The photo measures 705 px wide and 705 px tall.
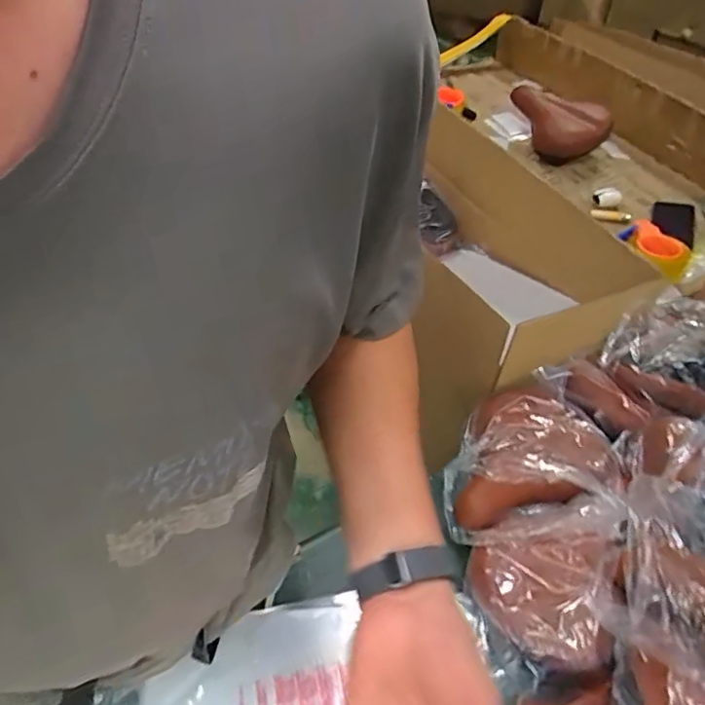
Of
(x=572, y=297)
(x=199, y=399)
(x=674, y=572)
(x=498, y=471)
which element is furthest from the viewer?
(x=572, y=297)

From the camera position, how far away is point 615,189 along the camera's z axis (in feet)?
4.116

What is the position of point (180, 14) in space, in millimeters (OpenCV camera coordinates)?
(-52, -103, 177)

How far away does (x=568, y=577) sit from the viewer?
2.200ft

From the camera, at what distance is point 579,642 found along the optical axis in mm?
614

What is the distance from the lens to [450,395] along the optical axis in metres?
0.899

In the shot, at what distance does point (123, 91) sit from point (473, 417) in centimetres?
75.2

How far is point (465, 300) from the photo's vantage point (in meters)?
0.876

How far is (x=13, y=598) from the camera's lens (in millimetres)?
269

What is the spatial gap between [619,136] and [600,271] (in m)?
0.619

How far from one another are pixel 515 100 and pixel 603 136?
0.813ft

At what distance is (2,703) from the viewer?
57.5 centimetres

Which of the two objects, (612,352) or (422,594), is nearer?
(422,594)

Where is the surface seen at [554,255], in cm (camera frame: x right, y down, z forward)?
(37.9, -18.2, 109.2)

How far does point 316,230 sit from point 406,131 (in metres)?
0.061

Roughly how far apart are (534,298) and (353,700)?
35.14 inches

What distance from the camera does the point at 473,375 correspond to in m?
0.864

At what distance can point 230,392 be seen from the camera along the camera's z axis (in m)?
0.263

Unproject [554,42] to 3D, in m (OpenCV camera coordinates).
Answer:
(0.533, -0.818, 1.537)

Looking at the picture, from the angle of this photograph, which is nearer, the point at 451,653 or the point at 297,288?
the point at 297,288

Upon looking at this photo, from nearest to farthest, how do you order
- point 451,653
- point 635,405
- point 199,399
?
point 199,399 → point 451,653 → point 635,405

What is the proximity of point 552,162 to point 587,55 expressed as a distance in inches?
16.36

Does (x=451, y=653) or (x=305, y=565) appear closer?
(x=451, y=653)
